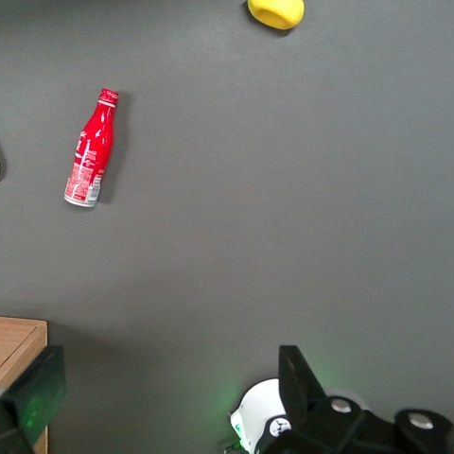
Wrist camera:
**Do you know how wide the bottle at (95,144) is?
1: 0.053 metres
2: 0.115 metres
3: 0.249 metres
4: 0.543 metres**
1

**Longest visible extent of the bottle at (95,144)?
1: 0.110 metres
2: 0.188 metres**
2

**Looking at this photo, what's the depth of the bottle at (95,144)?
1: 0.388 metres
2: 0.571 metres
3: 1.240 metres
4: 0.842 metres**
2

